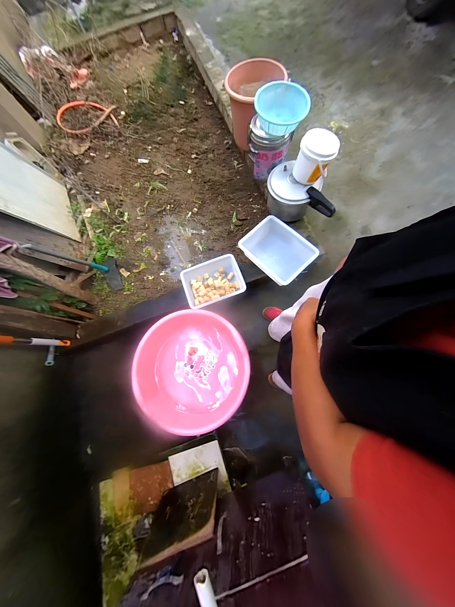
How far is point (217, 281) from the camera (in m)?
1.04
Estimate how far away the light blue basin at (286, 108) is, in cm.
99.5
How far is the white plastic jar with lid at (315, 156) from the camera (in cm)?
94.3
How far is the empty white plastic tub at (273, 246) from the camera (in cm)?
111.0
